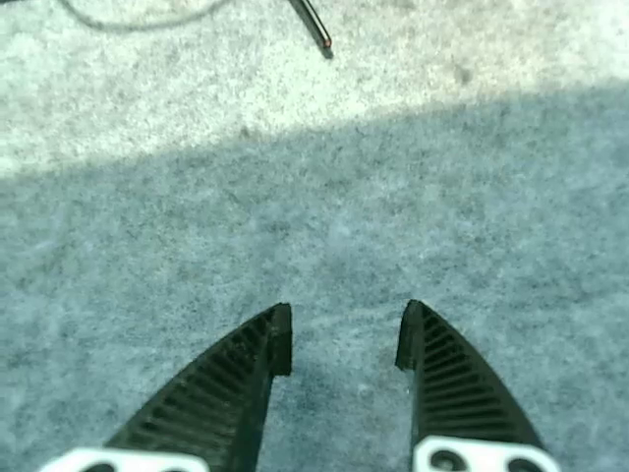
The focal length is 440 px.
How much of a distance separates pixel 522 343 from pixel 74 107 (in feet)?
0.592

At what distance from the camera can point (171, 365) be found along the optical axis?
148 mm

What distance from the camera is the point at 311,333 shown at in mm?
146

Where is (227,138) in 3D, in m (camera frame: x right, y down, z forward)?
(-0.036, -0.036, 0.161)

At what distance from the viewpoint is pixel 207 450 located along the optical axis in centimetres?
7.9

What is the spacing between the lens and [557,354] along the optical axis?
0.449 ft

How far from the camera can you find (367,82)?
160mm

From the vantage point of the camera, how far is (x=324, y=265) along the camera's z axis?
14.9 cm

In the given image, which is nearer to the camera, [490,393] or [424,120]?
[490,393]

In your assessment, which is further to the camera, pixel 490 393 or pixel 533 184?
pixel 533 184

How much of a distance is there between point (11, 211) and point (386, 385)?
0.489 ft

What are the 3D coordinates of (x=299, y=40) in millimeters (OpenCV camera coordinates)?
(-10, -73, 165)

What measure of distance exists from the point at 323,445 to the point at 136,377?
2.61 inches

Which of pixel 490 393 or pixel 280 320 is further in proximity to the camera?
pixel 280 320

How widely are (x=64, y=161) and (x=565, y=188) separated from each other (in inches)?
6.99

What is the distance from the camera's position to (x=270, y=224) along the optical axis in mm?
154

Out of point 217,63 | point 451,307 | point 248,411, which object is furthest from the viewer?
point 217,63

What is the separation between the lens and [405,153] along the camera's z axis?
15.3cm

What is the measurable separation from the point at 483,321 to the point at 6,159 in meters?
0.182

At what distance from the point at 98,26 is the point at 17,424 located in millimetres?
150

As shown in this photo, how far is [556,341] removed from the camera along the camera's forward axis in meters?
0.137

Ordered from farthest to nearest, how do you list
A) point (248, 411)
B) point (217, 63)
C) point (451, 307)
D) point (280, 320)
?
point (217, 63) > point (451, 307) > point (280, 320) > point (248, 411)

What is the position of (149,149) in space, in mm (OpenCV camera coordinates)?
(-65, -32, 163)
